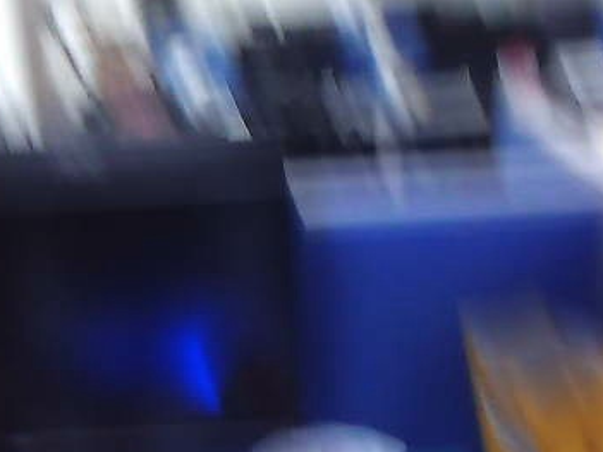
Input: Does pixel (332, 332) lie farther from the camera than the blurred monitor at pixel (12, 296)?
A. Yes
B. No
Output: A
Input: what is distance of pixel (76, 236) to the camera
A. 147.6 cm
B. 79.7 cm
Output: B
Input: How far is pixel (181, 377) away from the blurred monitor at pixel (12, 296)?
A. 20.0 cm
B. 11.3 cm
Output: A
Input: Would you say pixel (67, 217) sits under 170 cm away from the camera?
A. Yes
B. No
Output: A
